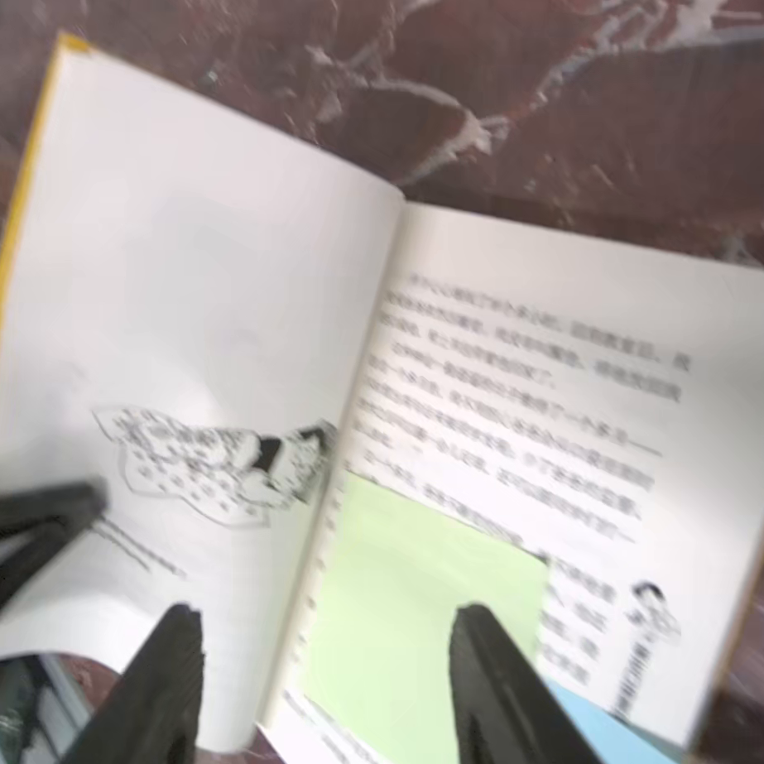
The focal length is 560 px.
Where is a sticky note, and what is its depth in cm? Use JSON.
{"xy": [411, 565], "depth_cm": 19.1}
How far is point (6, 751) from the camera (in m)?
0.39
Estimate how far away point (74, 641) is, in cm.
20.5
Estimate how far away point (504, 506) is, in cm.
17.1
